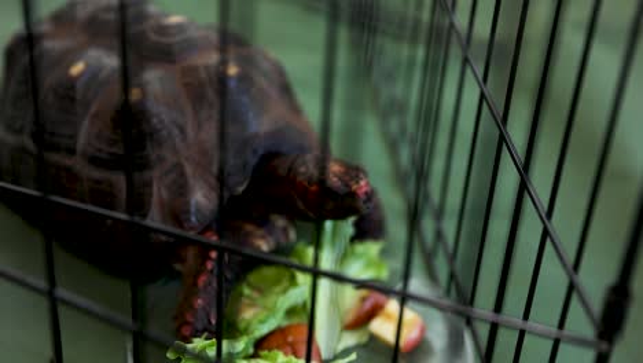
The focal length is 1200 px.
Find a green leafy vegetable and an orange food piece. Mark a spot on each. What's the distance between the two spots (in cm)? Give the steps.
Green leafy vegetable: pixel (340, 292), depth ≈ 62.4 cm
Orange food piece: pixel (390, 326), depth ≈ 62.8 cm
Gap across the image ≈ 3.2 cm
Depth gap = 62.8 - 62.4 = 0.4 cm
Total distance = √(gap across the image² + depth gap²) = √(3.2² + 0.4²) = 3.2 cm
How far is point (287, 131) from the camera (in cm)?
70.1
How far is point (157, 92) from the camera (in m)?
0.68
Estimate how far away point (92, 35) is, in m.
0.76
